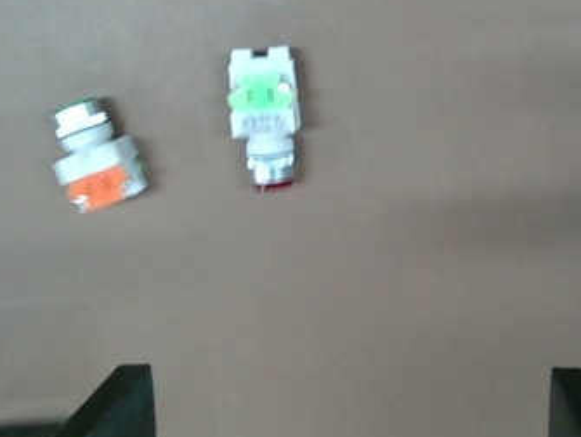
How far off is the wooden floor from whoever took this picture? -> This image doesn't seem to have a wooden floor in it.
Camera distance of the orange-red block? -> 41.5 centimetres or so.
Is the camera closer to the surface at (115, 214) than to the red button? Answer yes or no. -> No.
